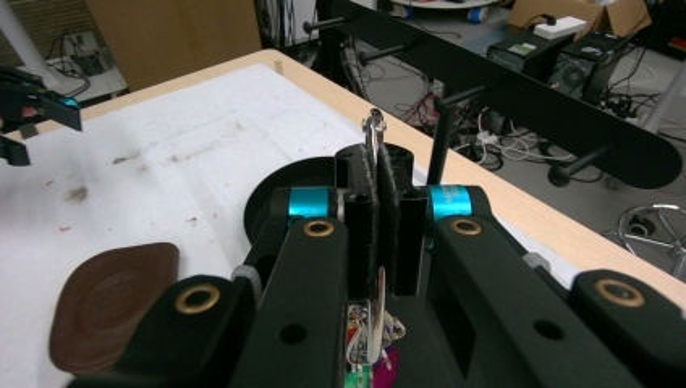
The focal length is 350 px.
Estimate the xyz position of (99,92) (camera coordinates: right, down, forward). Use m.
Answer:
(-1.217, -0.504, 1.747)

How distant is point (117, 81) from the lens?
5.978ft

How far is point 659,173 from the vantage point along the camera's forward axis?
0.472 feet

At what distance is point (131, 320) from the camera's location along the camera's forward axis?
266 mm

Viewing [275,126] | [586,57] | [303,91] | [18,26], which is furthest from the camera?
[18,26]

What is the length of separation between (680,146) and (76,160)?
1996 millimetres

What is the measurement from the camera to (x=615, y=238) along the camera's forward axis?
1100mm

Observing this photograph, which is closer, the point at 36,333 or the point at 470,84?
the point at 470,84

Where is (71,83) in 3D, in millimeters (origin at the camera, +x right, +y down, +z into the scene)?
(-1412, -576, 1820)

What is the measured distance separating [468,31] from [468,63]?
2651 mm

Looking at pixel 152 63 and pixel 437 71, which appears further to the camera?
pixel 152 63

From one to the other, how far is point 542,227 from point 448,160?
5.30 inches

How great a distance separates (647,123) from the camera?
1391 mm

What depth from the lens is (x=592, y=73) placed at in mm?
1355

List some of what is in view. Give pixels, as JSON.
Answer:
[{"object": "key ring", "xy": [372, 131]}]

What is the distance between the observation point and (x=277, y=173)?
381mm

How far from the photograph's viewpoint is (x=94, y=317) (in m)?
0.268

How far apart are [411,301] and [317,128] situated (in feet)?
0.922
